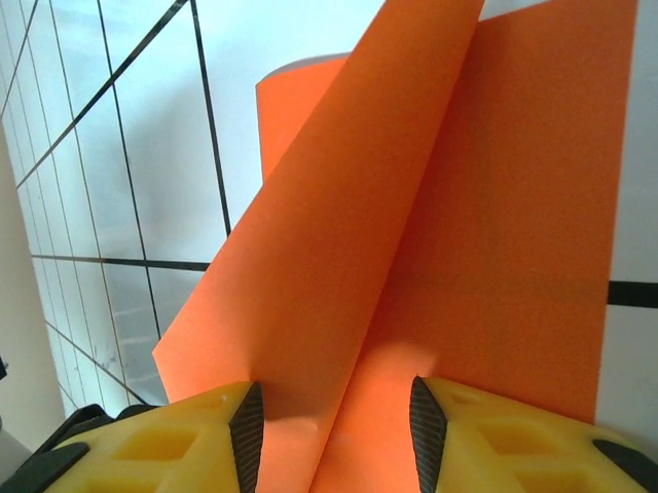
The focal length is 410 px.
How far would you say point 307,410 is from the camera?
9.9 cm

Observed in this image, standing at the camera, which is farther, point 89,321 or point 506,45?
point 89,321

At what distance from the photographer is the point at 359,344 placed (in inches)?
3.76

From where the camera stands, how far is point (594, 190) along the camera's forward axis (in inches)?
2.51

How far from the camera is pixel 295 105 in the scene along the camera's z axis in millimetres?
111

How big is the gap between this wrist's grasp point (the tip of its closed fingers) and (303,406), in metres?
0.011

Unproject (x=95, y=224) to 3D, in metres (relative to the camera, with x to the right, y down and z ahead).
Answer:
(-0.171, -0.019, 0.294)

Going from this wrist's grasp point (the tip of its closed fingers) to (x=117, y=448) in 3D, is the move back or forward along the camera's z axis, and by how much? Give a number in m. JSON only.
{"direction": "back", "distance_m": 0.029}

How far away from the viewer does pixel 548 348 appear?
0.073m

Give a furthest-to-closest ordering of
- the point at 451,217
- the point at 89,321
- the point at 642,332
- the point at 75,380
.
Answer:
the point at 75,380 → the point at 89,321 → the point at 451,217 → the point at 642,332

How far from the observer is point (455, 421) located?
6.9cm

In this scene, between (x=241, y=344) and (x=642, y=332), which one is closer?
(x=642, y=332)

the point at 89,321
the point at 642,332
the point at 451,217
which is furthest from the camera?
the point at 89,321

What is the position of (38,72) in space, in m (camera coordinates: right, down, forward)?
(-0.248, -0.153, 0.344)

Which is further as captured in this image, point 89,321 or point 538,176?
point 89,321

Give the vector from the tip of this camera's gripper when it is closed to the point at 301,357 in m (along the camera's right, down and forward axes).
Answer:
(-0.008, -0.010, 0.001)

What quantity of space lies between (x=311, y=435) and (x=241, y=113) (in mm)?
99

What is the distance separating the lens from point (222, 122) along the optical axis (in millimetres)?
141

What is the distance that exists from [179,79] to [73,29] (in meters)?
0.153

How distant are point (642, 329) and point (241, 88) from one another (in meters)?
0.120

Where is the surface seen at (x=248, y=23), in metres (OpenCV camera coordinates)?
(-0.024, -0.068, 0.121)

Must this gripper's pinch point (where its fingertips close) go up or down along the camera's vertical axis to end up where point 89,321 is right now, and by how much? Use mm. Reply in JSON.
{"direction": "down", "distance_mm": 31}

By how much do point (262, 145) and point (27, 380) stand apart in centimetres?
70.6

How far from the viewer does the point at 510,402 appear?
7.5cm

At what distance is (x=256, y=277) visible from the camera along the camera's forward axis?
92mm

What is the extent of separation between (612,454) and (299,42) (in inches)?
4.28

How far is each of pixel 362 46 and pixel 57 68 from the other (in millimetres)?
320
